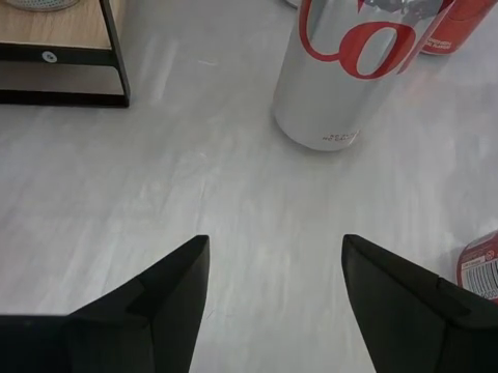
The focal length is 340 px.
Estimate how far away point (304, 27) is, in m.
0.159
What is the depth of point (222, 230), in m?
0.189
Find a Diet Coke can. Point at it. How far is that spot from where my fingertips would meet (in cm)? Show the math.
Where the fingertips would meet: pixel (273, 248), depth ≈ 11.0 cm
Diet Coke can: pixel (358, 37), depth ≈ 14.2 cm
Forward = object depth − fingertip depth = 14.2 − 11.0 = 3.2 cm
Right of the fingertips ≈ 3.9 cm
Down from the fingertips ≈ -8.4 cm
Distance = √(forward² + right² + down²) = √(3.2² + 3.9² + (-8.4)²) = 9.8 cm
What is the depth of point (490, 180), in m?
0.233
